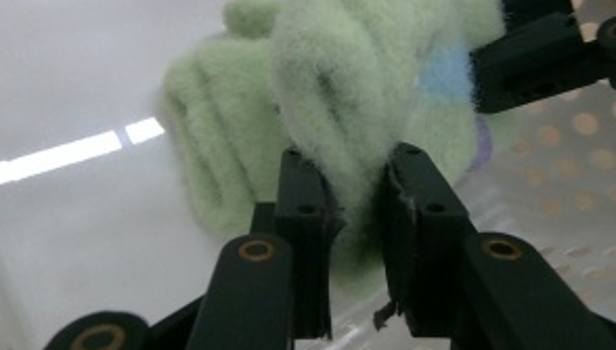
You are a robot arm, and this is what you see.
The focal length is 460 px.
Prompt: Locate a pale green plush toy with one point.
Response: x=342, y=82

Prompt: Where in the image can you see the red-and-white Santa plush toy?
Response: not in view

